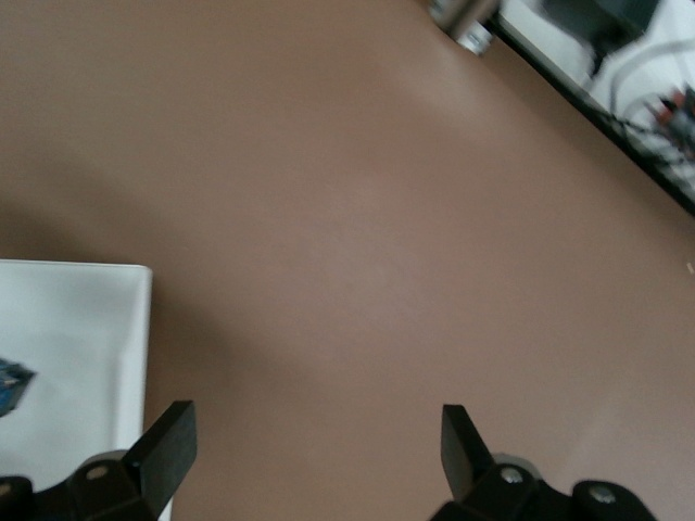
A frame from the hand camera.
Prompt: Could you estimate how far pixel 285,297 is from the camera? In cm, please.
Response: 45.5 cm.

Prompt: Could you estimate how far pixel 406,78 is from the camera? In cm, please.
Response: 48.8 cm.

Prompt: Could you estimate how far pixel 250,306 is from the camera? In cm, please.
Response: 44.8 cm.

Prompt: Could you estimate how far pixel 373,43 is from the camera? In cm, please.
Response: 48.2 cm.

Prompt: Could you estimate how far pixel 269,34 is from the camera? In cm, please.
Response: 46.0 cm.

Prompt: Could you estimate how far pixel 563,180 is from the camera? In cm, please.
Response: 52.2 cm.

